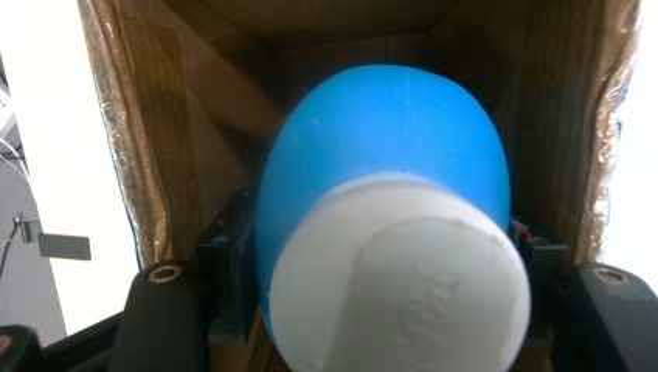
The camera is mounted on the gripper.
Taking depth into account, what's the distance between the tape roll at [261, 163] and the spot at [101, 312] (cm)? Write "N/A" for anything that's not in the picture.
N/A
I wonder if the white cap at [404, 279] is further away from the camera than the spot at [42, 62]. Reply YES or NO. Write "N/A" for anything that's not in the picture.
NO.
